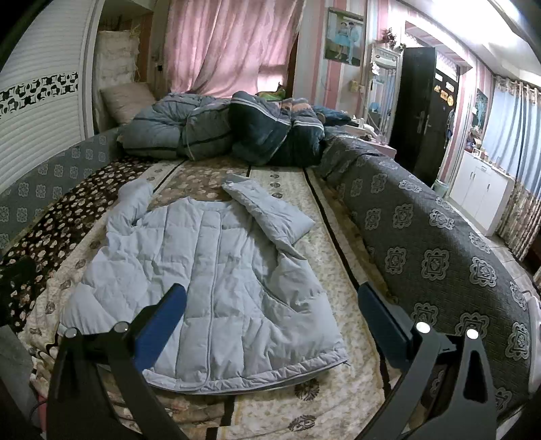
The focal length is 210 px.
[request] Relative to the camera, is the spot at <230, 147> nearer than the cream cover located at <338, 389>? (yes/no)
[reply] no
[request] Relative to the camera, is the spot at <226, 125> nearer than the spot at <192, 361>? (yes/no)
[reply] no
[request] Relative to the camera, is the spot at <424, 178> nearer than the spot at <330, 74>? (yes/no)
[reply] no
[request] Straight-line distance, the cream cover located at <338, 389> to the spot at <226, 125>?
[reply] 1.27 meters
